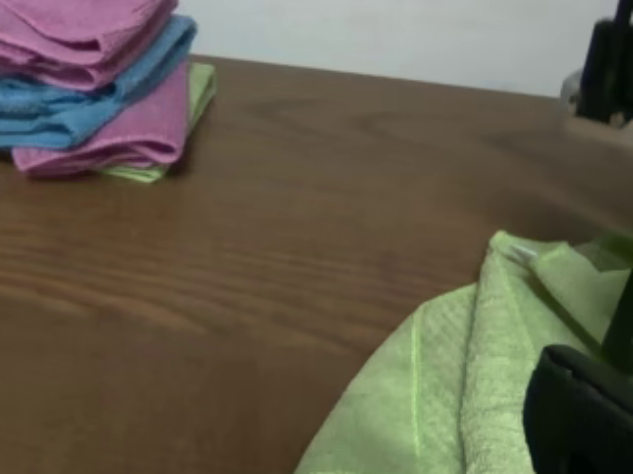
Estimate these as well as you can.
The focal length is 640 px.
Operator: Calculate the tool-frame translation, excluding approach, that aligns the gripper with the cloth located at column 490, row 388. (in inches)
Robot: Right: 4.7 inches, down: 5.9 inches.
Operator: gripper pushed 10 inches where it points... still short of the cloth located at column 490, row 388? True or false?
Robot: False.
